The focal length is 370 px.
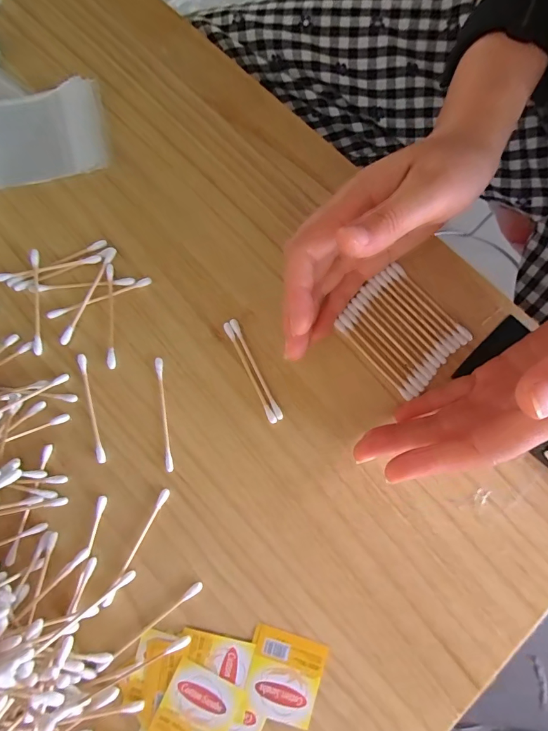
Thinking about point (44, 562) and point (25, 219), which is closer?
point (44, 562)

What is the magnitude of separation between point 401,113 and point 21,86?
0.298 m

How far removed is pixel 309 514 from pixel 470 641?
112mm

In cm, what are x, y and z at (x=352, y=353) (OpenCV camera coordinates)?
(5.0, -0.8, 23.9)

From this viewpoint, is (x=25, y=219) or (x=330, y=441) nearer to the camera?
(x=330, y=441)

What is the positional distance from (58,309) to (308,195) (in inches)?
7.48

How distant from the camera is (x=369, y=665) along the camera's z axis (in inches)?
8.12

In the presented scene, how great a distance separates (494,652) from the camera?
0.208 meters

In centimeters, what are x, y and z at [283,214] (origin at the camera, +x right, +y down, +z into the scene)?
(0.7, -10.8, 26.5)

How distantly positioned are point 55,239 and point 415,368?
26.3 cm

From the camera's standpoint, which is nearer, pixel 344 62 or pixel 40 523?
pixel 40 523

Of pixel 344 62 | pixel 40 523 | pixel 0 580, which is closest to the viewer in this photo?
pixel 0 580

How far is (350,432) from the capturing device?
9.14 inches

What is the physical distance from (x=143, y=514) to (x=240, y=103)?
0.969 feet

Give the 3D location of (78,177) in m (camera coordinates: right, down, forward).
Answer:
(-0.142, -0.137, 0.271)

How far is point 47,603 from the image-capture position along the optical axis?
0.693 ft

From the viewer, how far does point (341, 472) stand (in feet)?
0.746

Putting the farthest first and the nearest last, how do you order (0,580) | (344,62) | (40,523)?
(344,62) → (40,523) → (0,580)

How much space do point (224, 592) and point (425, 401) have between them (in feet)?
0.534

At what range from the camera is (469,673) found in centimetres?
20.8

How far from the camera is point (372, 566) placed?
0.215 meters

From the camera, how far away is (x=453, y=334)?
239 millimetres

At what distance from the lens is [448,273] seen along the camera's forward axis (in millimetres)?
250
